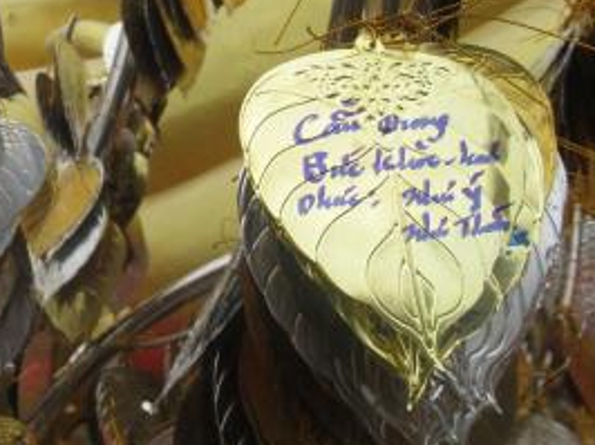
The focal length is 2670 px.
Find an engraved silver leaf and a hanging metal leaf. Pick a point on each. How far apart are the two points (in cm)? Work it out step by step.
Engraved silver leaf: at (372, 374), depth ≈ 90.8 cm
Hanging metal leaf: at (399, 193), depth ≈ 86.8 cm
Gap across the image ≈ 6.3 cm
Depth gap = 90.8 - 86.8 = 4.0 cm
Straight-line distance = √(gap across the image² + depth gap²) = √(6.3² + 4.0²) = 7.5 cm
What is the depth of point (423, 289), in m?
0.857
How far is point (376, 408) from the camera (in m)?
0.908
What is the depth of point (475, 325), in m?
0.868
